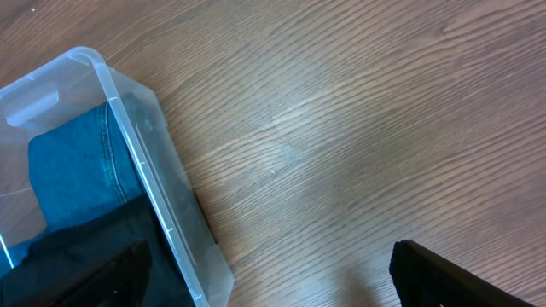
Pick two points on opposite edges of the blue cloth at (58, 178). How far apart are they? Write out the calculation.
Real span ≈ 14.2 cm
Edge pixels: (35, 138), (83, 223)
Apparent span = √((83 − 35)² + (223 − 138)²) = 98 px
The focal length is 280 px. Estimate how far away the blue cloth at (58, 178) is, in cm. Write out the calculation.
Distance from the camera = focal length × real span / apparent span = 280 × 14.2 / 98 = 40.6 cm
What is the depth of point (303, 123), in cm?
41.3
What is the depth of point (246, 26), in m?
0.42
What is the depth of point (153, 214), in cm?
33.3
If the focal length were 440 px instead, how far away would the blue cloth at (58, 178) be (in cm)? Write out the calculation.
Distance from the camera = focal length × real span / apparent span = 440 × 14.2 / 98 = 63.8 cm
